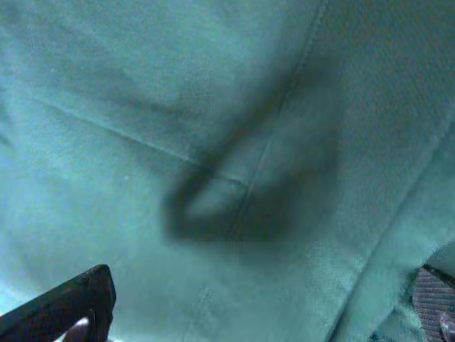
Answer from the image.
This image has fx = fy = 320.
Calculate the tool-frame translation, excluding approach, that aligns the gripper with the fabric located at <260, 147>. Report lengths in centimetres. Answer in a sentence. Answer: The sideways and vertical offset from the gripper's axis to the fabric located at <260, 147> is 0.3 cm to the left and 3.5 cm up.
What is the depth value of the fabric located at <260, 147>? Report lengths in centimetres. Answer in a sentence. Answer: The fabric located at <260, 147> is at a depth of 10.0 cm.
